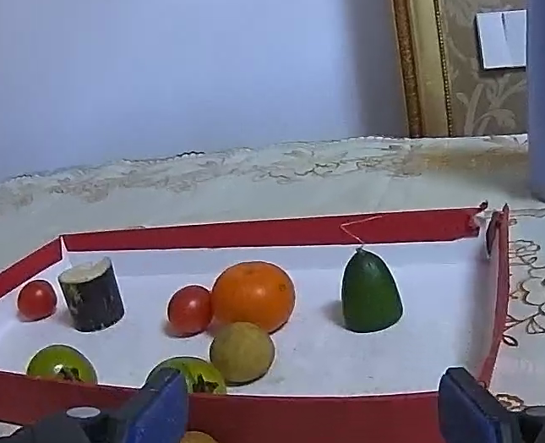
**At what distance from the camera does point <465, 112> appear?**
969 millimeters

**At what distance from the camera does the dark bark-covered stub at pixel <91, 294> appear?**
363 millimeters

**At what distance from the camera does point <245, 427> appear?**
221 millimeters

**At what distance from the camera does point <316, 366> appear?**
295 millimeters

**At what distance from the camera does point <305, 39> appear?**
1073 millimeters

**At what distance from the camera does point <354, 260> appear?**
320 millimeters

